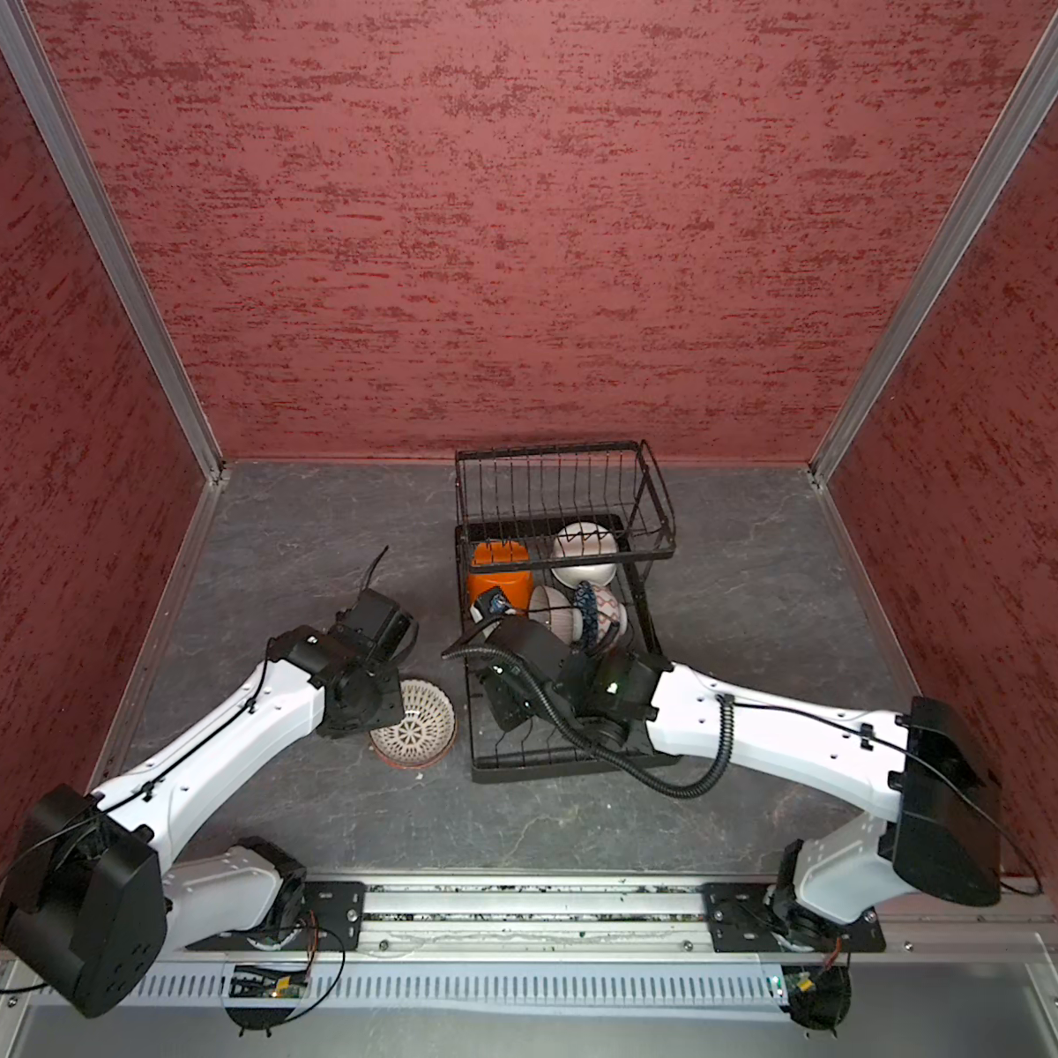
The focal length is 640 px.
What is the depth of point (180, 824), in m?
0.44
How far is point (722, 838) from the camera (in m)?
0.82
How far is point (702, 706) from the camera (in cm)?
51.3
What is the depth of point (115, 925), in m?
0.40
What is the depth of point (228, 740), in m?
0.49
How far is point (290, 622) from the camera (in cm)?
101.7
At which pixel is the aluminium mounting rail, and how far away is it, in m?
(403, 918), 0.764 m
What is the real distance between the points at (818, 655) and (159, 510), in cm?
110.1
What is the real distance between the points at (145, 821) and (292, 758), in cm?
46.3
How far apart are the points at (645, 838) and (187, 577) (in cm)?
83.3
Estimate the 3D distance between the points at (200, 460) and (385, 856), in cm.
81.7
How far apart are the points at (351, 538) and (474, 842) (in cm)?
54.3
